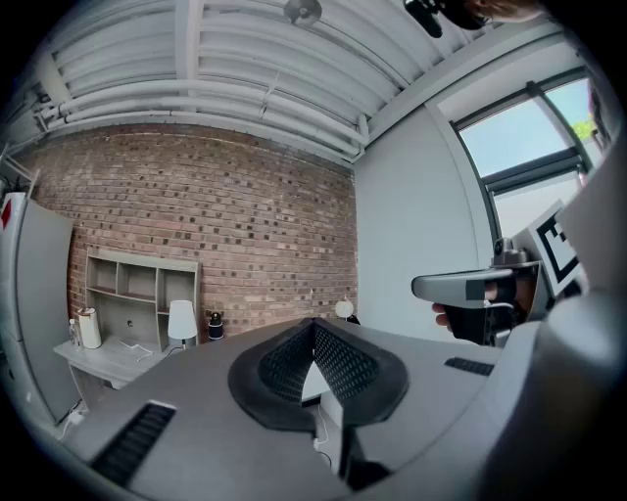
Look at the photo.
<question>Guess how far the point at (x=355, y=154) is from the lens.</question>
<answer>51 in</answer>
<question>Guess how far the point at (x=239, y=274) is from the lens.</question>
<answer>38 in</answer>
<question>Guess how far the point at (x=275, y=302) is from the lens.</question>
<answer>42 in</answer>
<question>Guess how far the point at (x=406, y=153) is from the lens.</question>
<answer>43 in</answer>
<question>Guess how far the point at (x=355, y=173) is from the lens.</question>
<answer>64 in</answer>
